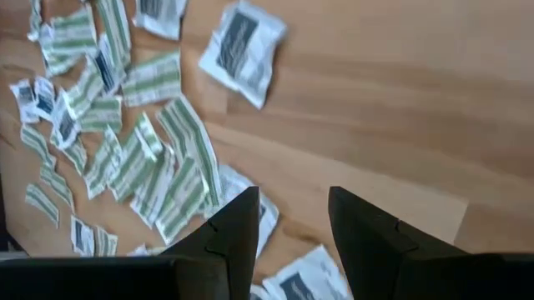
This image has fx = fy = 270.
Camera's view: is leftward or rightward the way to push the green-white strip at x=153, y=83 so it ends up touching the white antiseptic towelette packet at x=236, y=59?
Rightward
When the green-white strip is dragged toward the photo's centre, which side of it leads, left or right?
Right
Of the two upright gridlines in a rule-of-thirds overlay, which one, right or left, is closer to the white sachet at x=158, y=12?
Left
